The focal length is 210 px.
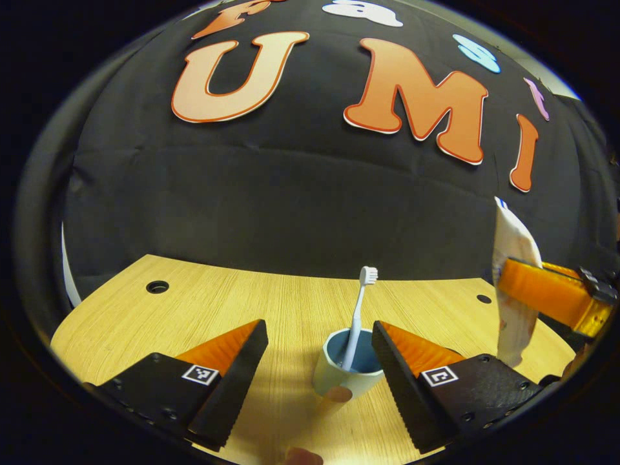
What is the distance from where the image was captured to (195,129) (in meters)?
0.344

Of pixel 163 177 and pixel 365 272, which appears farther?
pixel 163 177

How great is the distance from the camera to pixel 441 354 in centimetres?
7.8

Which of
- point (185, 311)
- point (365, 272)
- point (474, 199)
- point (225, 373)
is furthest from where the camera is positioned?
point (474, 199)

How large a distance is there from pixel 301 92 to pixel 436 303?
62.1 centimetres

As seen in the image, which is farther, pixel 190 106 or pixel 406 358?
pixel 190 106

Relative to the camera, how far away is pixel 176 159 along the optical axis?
369 millimetres

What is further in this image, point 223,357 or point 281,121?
point 281,121

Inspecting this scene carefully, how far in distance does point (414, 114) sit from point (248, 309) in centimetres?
57.1

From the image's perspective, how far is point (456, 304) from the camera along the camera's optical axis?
0.401 metres

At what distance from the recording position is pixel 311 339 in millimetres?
301

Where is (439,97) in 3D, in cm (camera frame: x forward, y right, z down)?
(30.4, 29.0, -35.7)

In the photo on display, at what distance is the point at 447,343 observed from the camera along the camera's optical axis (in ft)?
0.887

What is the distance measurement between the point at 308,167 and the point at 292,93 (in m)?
0.187

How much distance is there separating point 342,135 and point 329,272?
36.2 centimetres

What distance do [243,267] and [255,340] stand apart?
395 mm

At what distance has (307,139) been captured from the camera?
372mm

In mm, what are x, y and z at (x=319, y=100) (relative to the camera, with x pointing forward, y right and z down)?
(334, 15, -299)

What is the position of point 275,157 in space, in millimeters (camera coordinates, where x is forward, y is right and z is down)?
(385, -70, -171)

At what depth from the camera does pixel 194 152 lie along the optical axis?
367mm

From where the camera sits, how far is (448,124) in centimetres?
33.6

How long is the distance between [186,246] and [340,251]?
0.391 metres

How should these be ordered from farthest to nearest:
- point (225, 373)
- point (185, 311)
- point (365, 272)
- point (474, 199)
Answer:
1. point (474, 199)
2. point (185, 311)
3. point (365, 272)
4. point (225, 373)
